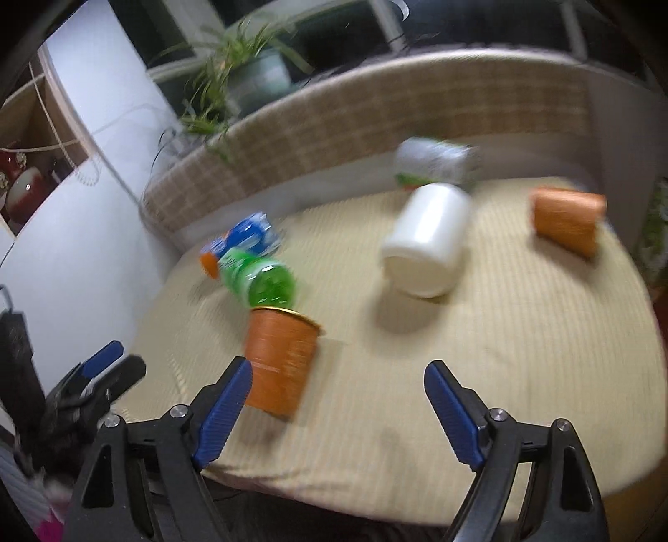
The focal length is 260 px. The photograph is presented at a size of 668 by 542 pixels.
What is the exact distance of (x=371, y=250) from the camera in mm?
316

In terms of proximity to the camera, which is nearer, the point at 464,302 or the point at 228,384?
the point at 228,384

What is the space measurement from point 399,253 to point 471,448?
0.551 feet

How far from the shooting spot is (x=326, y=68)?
81.0cm

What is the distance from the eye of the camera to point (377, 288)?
27.4cm

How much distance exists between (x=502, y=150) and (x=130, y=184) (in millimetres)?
823

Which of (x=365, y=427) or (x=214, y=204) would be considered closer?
(x=365, y=427)

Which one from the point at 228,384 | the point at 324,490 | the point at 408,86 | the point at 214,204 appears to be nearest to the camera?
the point at 228,384

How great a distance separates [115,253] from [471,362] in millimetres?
723

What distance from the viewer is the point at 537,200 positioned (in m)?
0.20

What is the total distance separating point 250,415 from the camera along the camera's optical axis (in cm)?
22.9

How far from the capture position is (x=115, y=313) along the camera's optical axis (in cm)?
44.8

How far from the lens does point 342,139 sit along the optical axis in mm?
347

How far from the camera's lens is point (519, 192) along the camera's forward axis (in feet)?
0.91

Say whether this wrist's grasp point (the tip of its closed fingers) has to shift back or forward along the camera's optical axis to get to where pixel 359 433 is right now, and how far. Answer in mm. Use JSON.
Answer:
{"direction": "forward", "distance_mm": 54}

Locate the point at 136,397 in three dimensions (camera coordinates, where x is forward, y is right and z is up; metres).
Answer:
(0.316, -0.346, -0.191)

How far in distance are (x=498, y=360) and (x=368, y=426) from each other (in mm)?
119

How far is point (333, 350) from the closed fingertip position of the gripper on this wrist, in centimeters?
11.9

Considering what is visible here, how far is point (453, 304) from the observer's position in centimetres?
22.6

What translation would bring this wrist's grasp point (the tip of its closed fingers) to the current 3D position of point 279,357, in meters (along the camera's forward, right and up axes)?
(0.068, -0.046, -0.019)

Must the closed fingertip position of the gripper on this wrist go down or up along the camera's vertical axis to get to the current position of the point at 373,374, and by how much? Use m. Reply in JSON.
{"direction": "down", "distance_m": 0.039}

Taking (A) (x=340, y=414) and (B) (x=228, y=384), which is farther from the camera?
(A) (x=340, y=414)

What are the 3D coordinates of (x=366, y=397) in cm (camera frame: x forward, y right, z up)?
(20.3, 2.6, -9.3)

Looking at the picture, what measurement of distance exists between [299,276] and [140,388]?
1.138 ft

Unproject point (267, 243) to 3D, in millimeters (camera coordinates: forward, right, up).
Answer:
(372, -102, 67)

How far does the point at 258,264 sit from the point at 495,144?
1.262 ft

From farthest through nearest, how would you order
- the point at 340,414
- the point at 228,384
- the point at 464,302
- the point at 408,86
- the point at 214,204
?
the point at 214,204, the point at 408,86, the point at 464,302, the point at 340,414, the point at 228,384
